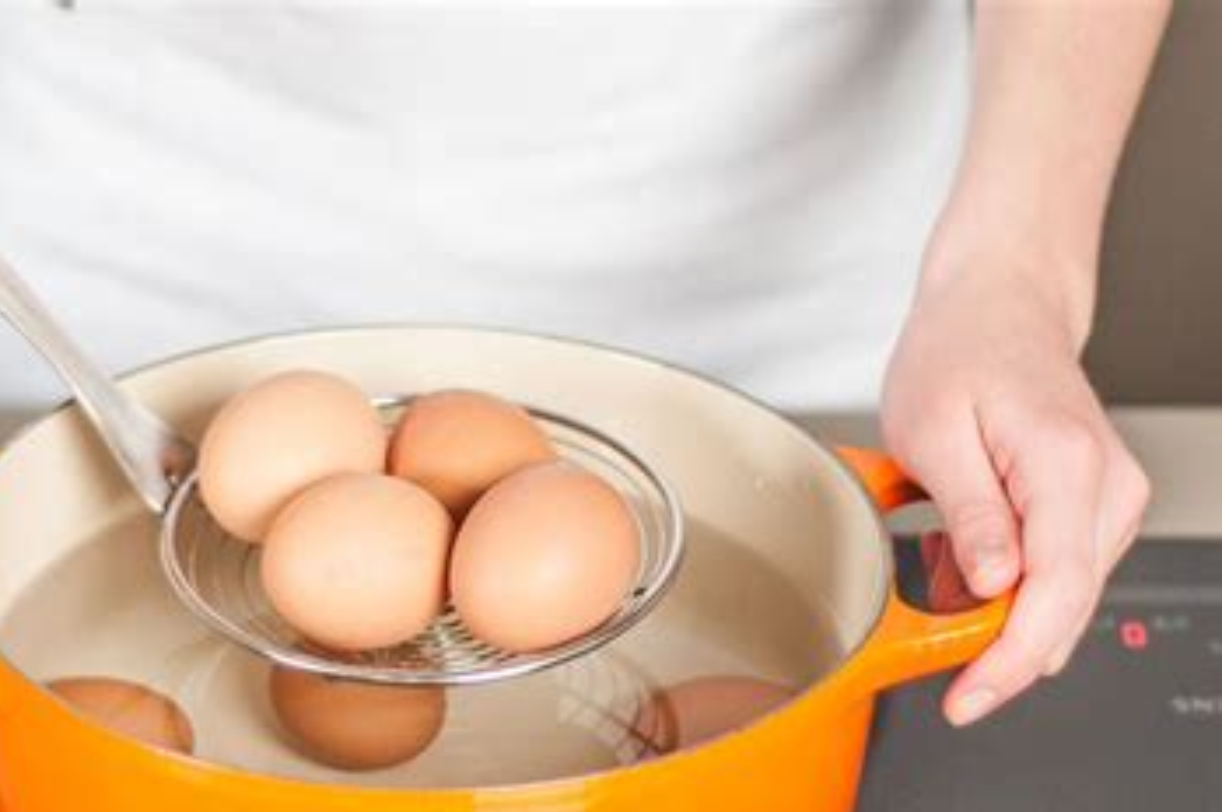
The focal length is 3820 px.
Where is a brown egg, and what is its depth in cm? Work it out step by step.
Location: (358, 561)
Endpoints: (264, 586), (449, 537)
Apparent size = √((449 − 264)² + (586 − 537)²) = 191 px
Actual size ≈ 5.2 cm
Depth = focal length × actual size / apparent size = 3820 × 5.2 / 191 = 104.0 cm
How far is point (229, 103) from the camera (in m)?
1.361
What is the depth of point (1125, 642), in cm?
118.0
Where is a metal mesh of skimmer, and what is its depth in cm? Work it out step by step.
Location: (446, 638)
Endpoints: (190, 607), (681, 547)
Apparent size = √((681 − 190)² + (607 − 547)²) = 495 px
Actual size ≈ 14.3 cm
Depth = focal length × actual size / apparent size = 3820 × 14.3 / 495 = 110.4 cm
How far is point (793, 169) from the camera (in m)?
1.391
